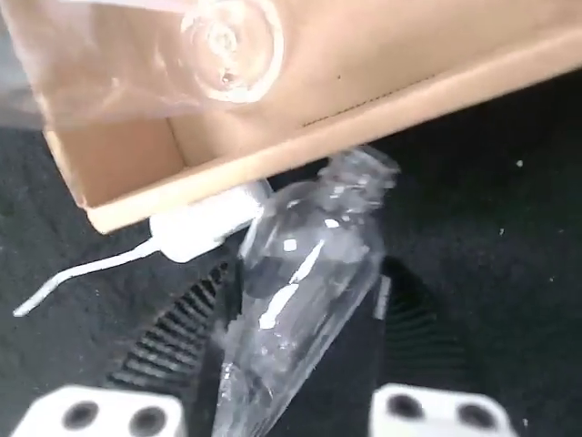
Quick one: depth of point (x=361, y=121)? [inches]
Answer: 3.3
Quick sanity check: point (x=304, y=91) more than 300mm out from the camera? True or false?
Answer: false
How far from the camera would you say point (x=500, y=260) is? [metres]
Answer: 0.132
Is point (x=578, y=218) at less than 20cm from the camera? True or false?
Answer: true
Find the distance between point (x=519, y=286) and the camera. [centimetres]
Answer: 13.2
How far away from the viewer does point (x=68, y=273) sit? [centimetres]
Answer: 21.0
